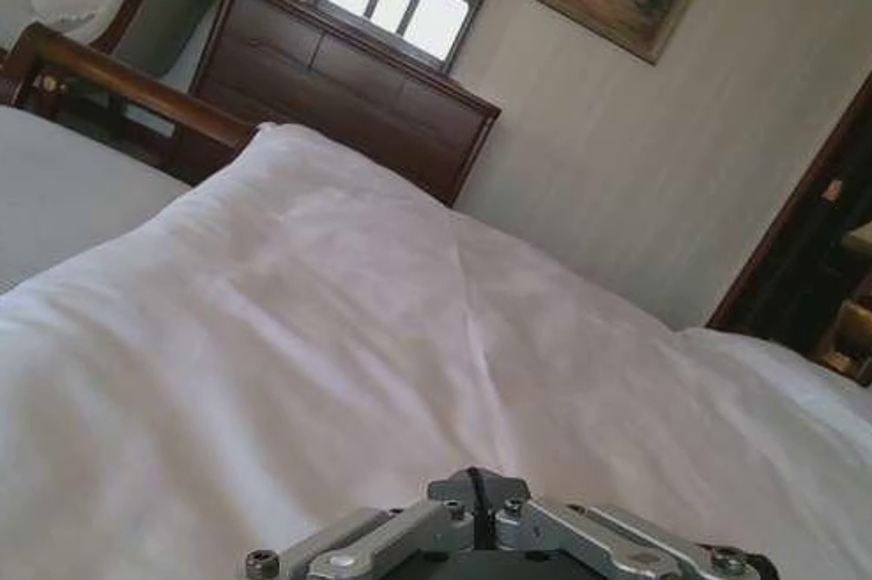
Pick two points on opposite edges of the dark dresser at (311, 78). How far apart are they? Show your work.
Actual size ≈ 109.9 cm
Edge pixels: (215, 37), (478, 149)
Apparent size = √((478 − 215)² + (149 − 37)²) = 286 px
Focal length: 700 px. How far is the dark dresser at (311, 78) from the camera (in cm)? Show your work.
Distance from the camera = focal length × actual size / apparent size = 700 × 109.9 / 286 = 269.0 cm
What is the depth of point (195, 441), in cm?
30.9
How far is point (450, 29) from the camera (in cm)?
308.2
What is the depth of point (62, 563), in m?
0.216
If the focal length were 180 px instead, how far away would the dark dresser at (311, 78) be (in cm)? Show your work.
Distance from the camera = focal length × actual size / apparent size = 180 × 109.9 / 286 = 69.2 cm
